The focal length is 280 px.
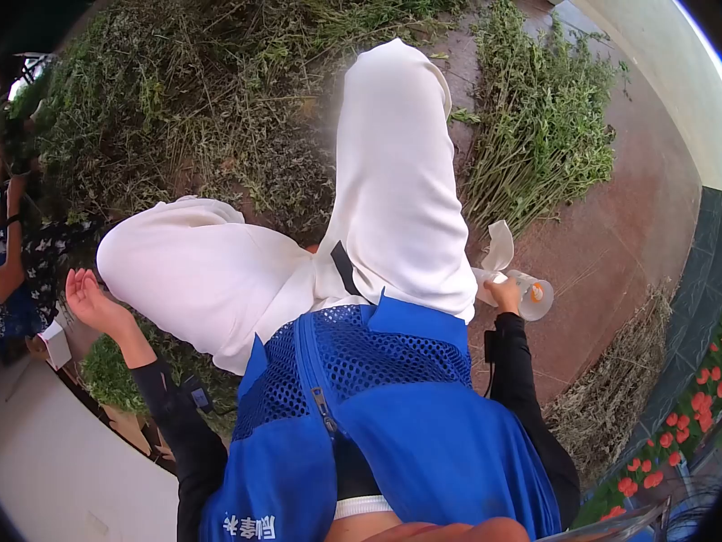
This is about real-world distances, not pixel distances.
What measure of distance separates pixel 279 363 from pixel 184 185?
770mm

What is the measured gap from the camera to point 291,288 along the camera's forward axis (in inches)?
17.21

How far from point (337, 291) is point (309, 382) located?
20.8cm

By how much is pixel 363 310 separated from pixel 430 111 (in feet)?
0.730

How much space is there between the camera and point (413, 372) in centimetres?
23.3

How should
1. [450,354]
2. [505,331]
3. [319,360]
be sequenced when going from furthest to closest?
1. [505,331]
2. [450,354]
3. [319,360]

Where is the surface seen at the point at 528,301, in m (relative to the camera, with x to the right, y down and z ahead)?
(0.494, 0.087, 0.706)

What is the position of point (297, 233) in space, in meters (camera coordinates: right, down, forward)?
(-0.167, -0.100, 0.711)

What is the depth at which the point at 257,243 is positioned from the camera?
48.8 centimetres

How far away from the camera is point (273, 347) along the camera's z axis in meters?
0.298

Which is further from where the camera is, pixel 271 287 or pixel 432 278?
pixel 271 287

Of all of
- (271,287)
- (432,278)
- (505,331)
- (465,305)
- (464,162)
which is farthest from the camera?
(464,162)

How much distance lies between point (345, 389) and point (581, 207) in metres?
0.959

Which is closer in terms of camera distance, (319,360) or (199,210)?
(319,360)

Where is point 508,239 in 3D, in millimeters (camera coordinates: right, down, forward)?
(372, -82, 623)

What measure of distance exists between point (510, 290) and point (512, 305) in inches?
1.81

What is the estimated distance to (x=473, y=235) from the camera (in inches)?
29.89

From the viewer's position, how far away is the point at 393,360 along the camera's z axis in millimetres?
247

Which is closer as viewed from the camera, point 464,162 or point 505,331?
point 505,331

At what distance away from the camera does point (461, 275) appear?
0.363 meters

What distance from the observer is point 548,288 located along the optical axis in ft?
2.101

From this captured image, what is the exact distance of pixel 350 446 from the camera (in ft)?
0.645

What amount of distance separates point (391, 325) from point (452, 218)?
14.3cm
